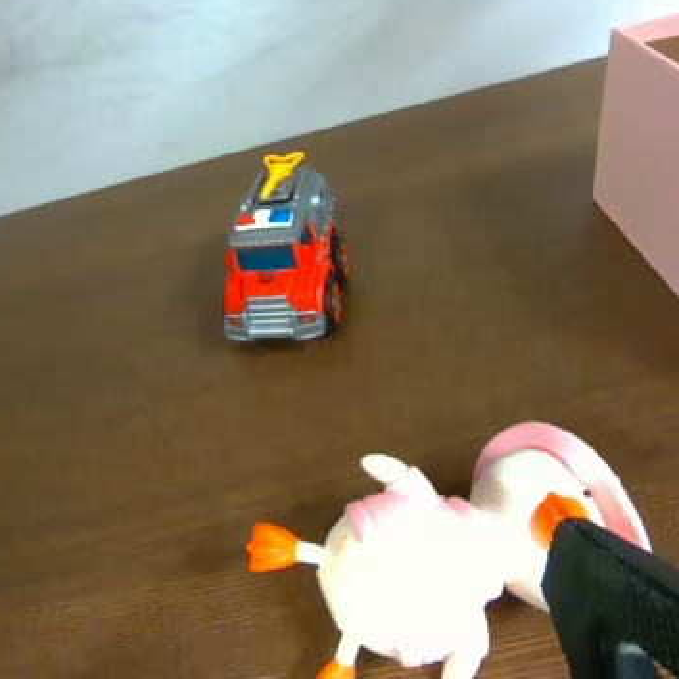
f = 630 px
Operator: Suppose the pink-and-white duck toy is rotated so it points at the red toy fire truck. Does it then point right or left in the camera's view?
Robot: left
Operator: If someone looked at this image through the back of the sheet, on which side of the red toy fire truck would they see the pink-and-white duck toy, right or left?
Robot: left
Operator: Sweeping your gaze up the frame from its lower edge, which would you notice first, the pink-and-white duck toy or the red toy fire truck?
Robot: the pink-and-white duck toy
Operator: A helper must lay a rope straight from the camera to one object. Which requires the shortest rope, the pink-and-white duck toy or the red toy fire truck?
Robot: the pink-and-white duck toy
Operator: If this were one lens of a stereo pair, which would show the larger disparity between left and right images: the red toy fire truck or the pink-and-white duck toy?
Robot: the pink-and-white duck toy
